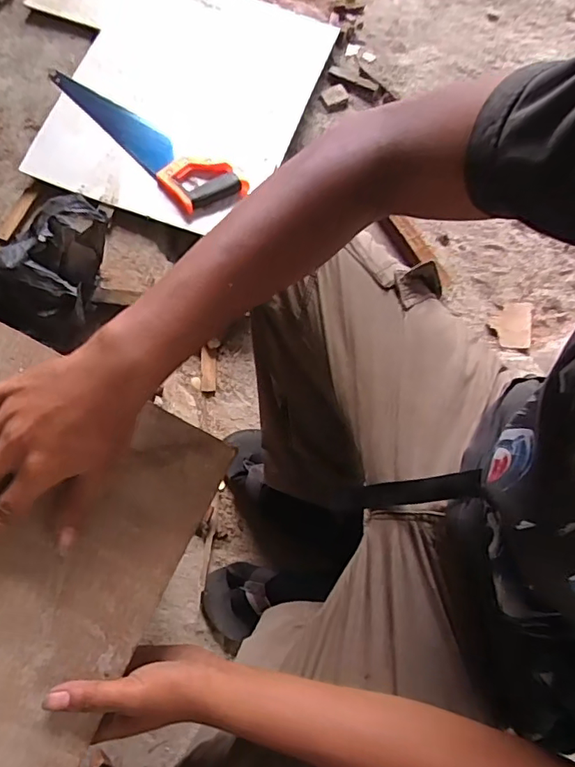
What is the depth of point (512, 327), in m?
0.917
